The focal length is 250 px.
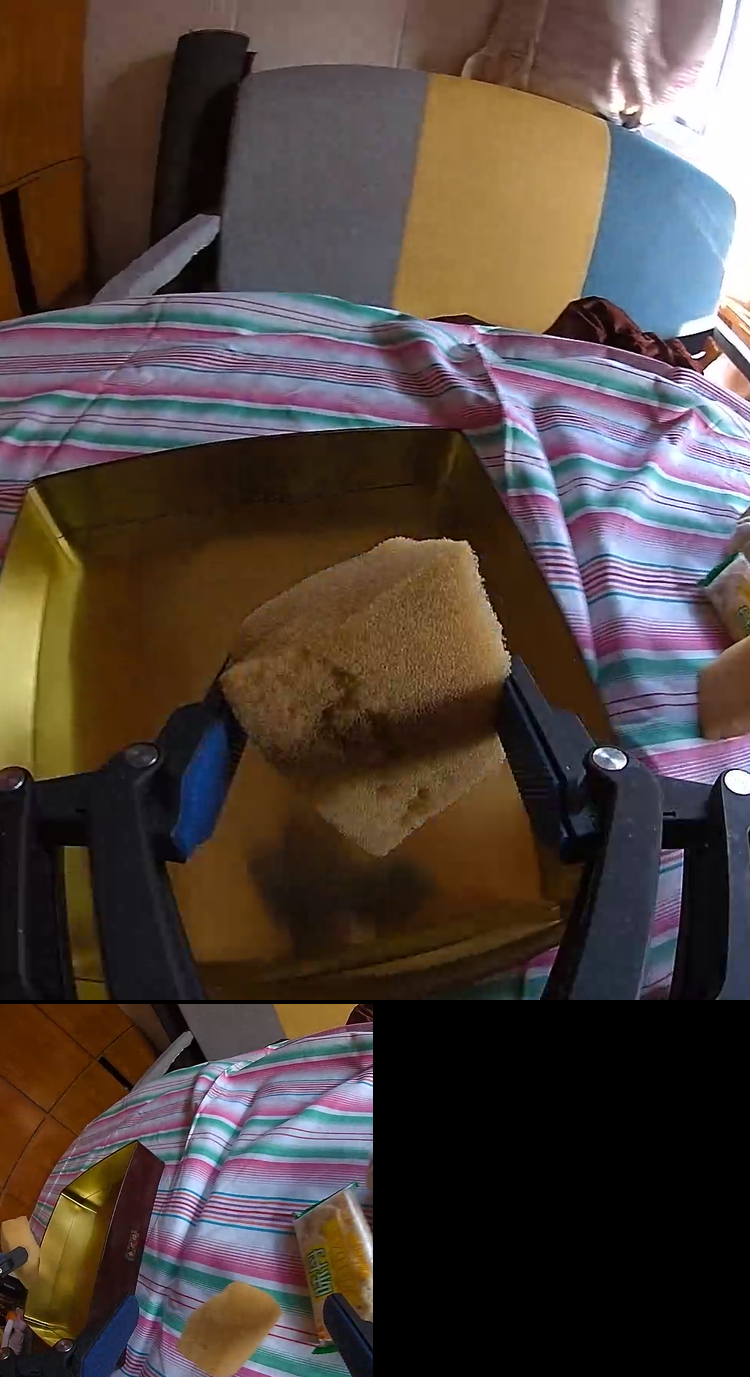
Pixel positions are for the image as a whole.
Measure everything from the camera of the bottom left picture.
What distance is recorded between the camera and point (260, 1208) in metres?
0.205

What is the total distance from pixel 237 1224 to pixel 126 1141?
0.362 meters

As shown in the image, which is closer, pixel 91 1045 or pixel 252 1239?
pixel 252 1239

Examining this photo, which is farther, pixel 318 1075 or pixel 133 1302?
pixel 318 1075

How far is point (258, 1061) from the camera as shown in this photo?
0.316m

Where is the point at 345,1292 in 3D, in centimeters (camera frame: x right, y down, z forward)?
(9.0, 5.7, 10.9)

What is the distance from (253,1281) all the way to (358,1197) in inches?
4.26

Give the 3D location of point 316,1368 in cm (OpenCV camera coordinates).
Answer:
(8.1, 11.5, 11.1)

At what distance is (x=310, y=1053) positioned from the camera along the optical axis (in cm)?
25.9

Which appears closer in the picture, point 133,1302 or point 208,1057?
point 133,1302

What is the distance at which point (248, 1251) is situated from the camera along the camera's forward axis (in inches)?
7.53

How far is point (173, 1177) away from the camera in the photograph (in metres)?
0.311

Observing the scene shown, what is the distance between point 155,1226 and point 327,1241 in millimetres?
191

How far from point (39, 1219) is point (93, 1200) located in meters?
0.430

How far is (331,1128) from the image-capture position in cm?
20.4

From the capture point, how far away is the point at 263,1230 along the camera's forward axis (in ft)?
0.633

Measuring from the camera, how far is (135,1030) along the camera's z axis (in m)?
1.234
